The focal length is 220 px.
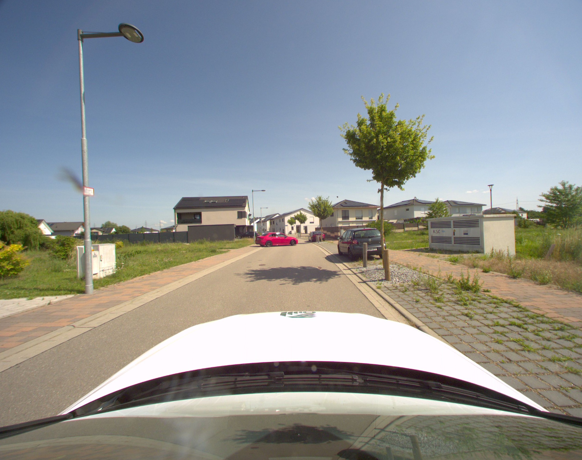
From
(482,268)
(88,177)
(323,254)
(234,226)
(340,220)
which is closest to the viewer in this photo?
(88,177)

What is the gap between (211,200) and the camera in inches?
1808

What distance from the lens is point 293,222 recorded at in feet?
210

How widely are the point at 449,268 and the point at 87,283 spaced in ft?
33.1

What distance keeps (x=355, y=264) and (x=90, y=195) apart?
8689 millimetres

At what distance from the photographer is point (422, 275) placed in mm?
6066

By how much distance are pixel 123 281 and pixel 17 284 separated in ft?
10.2

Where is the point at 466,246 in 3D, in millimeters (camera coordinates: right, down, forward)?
(8132, 831, 10304)

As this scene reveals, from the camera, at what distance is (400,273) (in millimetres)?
6395

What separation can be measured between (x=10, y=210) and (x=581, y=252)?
195 feet

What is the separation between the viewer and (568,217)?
19.7m

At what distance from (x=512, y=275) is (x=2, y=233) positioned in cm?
5295

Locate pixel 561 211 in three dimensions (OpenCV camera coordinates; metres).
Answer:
(24.16, -1.53, 19.73)

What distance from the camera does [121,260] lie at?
353 inches

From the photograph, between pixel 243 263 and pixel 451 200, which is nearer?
pixel 243 263

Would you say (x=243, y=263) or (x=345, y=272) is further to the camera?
(x=243, y=263)

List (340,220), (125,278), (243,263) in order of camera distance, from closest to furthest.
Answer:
(125,278) → (243,263) → (340,220)

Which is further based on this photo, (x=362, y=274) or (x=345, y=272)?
(x=345, y=272)

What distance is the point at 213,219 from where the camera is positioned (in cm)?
4273

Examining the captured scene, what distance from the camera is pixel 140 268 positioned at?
8475 millimetres

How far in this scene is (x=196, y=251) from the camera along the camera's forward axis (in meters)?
16.3

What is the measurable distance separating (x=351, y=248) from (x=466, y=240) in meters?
5.65

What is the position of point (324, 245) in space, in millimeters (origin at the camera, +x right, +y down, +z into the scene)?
(2902, 1582, 21383)
